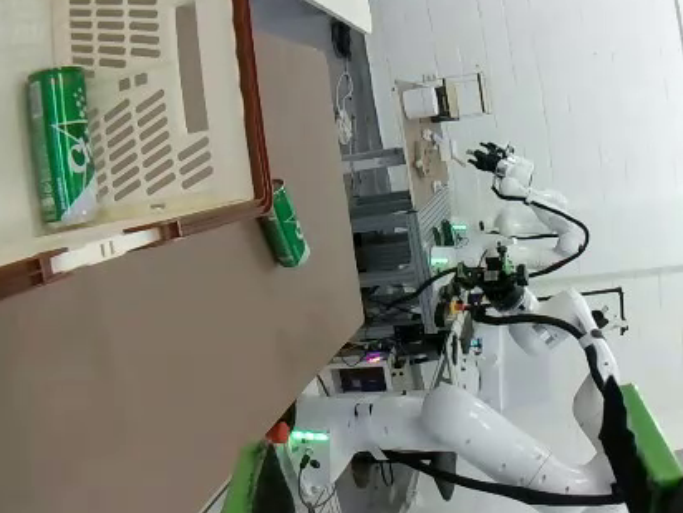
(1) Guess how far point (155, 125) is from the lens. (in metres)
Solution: About 0.48 meters
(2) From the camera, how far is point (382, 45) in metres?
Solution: About 4.44 meters
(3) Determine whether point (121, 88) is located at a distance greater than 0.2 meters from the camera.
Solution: Yes
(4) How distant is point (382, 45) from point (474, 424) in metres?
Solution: About 3.90 meters
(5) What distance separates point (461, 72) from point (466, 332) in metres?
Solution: About 2.08 meters
